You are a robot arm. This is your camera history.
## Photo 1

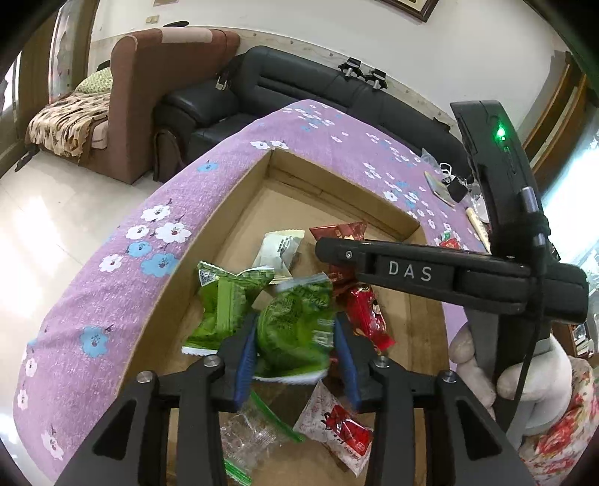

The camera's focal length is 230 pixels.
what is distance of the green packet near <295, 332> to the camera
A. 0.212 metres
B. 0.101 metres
B
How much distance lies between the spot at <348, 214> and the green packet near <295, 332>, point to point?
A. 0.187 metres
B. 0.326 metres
A
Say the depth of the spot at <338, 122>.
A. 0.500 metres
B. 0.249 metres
A
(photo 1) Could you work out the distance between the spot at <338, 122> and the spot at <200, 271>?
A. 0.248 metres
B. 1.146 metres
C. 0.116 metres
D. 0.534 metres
D
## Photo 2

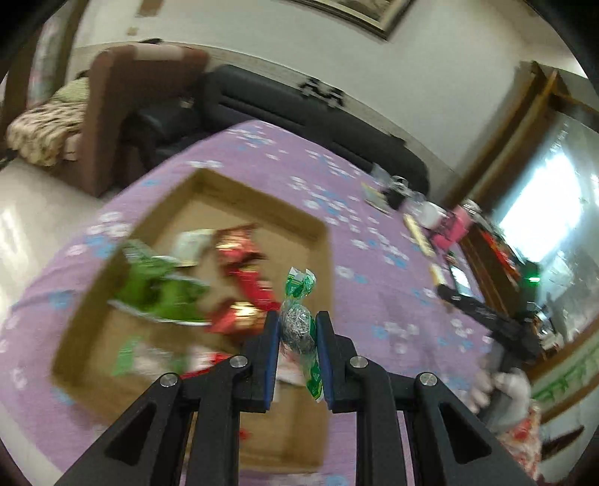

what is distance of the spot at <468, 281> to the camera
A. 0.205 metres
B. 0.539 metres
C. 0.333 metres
B
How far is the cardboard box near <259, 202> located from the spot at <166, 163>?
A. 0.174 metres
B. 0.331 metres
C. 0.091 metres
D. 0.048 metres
A
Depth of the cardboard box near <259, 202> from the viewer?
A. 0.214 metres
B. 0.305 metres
B
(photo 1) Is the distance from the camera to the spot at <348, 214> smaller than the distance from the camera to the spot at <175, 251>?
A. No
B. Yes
A
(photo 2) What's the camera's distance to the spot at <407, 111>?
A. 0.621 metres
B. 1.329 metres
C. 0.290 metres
B
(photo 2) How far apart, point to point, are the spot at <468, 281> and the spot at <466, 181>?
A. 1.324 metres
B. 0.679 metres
A
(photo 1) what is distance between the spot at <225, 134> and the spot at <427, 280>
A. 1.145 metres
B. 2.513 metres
A
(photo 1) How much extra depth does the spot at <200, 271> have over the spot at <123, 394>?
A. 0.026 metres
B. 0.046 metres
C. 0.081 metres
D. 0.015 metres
C
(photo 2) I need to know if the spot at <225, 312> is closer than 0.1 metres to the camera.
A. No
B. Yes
A
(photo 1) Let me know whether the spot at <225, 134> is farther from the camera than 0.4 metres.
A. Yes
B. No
A
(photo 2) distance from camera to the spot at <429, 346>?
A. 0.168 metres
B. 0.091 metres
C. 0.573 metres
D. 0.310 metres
D
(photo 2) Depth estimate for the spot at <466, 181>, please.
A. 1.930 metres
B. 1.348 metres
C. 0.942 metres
B
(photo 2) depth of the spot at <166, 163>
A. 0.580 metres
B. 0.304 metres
B
